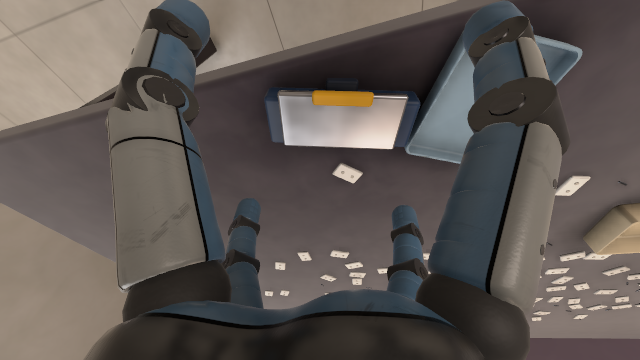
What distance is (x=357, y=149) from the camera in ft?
0.868

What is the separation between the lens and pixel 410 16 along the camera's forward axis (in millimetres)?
201

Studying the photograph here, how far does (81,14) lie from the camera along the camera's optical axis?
0.816 metres

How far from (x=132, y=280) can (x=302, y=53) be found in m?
0.213

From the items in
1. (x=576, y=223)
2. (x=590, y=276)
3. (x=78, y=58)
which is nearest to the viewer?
(x=576, y=223)

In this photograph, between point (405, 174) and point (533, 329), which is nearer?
point (405, 174)

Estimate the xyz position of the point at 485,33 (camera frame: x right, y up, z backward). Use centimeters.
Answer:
(5.7, 5.0, -7.8)

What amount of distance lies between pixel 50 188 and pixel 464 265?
0.538 m

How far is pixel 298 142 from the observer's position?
0.726 feet

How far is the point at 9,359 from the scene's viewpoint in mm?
1416

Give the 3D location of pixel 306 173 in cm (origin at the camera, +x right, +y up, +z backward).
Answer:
(-1.8, 0.9, -29.6)

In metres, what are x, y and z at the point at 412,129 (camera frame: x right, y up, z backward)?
(0.095, 0.052, -0.231)

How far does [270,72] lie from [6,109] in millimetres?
1777

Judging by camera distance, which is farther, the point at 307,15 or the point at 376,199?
the point at 307,15

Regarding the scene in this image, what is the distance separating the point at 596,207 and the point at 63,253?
2.793m

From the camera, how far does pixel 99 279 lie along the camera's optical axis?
75.69 inches

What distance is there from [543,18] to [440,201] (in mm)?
215

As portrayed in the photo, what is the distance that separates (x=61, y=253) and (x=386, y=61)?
2.619 metres

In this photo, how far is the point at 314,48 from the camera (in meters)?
0.207

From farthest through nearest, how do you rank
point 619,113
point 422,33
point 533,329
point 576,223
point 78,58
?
point 78,58
point 533,329
point 576,223
point 619,113
point 422,33

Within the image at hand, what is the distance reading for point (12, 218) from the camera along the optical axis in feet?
4.950

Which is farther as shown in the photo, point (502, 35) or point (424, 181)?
point (424, 181)

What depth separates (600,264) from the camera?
16.65 inches
